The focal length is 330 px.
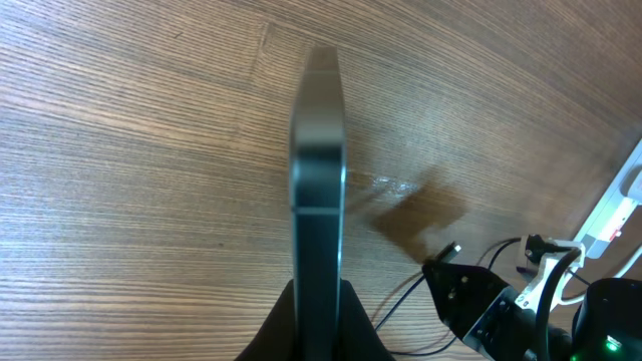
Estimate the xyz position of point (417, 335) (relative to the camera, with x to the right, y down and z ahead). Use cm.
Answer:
(13.2, 21.1, 44.3)

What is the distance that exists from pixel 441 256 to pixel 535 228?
0.160 metres

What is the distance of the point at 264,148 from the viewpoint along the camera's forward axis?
258 mm

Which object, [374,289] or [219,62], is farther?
[374,289]

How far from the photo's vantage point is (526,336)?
268 mm

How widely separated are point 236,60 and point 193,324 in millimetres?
236

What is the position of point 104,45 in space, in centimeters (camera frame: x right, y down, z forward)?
(-13.2, -8.3, 19.6)

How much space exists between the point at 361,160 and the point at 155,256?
0.625 feet

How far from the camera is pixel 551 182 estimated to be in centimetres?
41.5

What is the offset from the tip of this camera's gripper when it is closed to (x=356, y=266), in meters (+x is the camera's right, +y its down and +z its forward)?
(0.038, 0.056, 0.251)

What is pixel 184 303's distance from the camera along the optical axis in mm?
287

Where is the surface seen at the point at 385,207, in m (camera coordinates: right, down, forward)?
(0.065, 0.026, 0.328)

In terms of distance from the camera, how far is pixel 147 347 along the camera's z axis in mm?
291

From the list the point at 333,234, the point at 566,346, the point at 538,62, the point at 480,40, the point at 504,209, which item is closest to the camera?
the point at 333,234

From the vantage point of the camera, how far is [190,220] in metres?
0.259

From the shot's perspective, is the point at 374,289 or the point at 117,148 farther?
the point at 374,289

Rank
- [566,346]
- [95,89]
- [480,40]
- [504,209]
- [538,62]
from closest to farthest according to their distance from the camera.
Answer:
[95,89]
[566,346]
[480,40]
[538,62]
[504,209]

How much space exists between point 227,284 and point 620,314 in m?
0.288

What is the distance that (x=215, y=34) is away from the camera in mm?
215

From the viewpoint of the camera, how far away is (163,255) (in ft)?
0.859

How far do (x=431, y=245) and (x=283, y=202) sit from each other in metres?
0.195

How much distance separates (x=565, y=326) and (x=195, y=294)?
2.256 ft

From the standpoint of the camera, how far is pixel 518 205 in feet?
1.340

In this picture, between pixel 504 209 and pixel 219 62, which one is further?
pixel 504 209

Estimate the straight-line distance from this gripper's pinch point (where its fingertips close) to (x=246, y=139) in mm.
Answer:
178

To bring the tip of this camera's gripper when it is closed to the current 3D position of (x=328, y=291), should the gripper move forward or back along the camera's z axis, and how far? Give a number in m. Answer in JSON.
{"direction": "back", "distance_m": 0.033}

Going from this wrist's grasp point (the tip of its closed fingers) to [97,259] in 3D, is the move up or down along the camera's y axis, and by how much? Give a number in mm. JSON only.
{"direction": "down", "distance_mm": 25}
